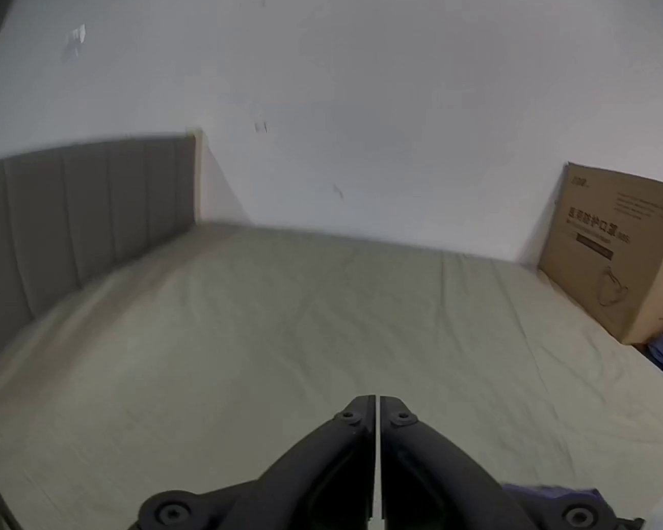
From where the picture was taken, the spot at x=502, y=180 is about 0.95 m away.
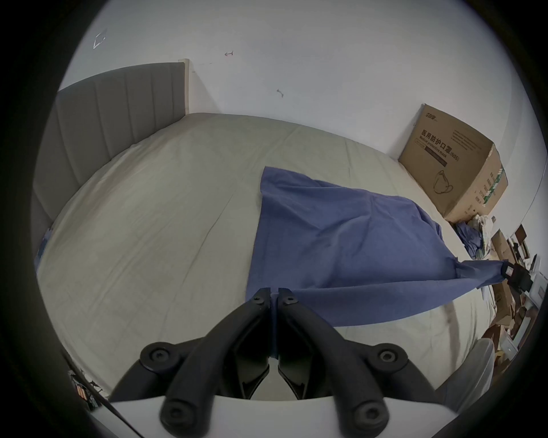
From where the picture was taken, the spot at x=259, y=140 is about 0.64 m away.
